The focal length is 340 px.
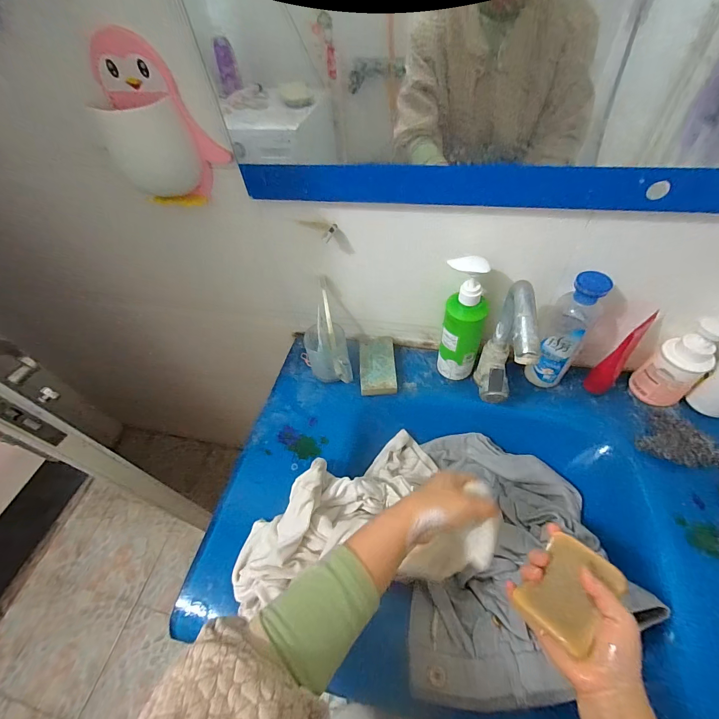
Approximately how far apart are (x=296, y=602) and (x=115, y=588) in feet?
4.233

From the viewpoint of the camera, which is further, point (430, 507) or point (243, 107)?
point (243, 107)

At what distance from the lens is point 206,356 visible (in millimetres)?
1447

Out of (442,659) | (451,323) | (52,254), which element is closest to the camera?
(442,659)

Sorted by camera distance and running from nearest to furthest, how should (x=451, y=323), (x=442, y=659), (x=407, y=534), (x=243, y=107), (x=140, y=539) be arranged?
(x=407, y=534), (x=442, y=659), (x=451, y=323), (x=140, y=539), (x=243, y=107)

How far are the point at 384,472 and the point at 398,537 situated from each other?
0.269 metres

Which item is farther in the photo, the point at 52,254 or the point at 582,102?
the point at 52,254

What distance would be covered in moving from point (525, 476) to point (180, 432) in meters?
1.337

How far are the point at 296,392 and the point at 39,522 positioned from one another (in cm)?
138.6

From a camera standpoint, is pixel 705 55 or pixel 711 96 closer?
pixel 711 96

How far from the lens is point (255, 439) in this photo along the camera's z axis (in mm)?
586

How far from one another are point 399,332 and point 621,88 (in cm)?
120.6

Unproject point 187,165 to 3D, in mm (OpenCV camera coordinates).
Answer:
(-240, -272, 482)

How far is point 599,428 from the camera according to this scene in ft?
1.835

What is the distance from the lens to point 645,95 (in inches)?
40.84

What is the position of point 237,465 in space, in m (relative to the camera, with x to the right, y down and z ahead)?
(-0.200, 0.174, 0.566)

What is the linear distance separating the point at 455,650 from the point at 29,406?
61.7 centimetres

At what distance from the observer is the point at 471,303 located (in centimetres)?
50.6

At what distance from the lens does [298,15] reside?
5.150 ft

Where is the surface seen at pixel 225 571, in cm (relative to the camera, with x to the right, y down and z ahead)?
(-18.4, 29.3, 47.4)

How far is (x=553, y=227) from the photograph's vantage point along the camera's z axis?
47.8 cm

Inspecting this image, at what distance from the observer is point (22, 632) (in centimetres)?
107.9

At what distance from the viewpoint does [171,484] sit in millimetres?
1409
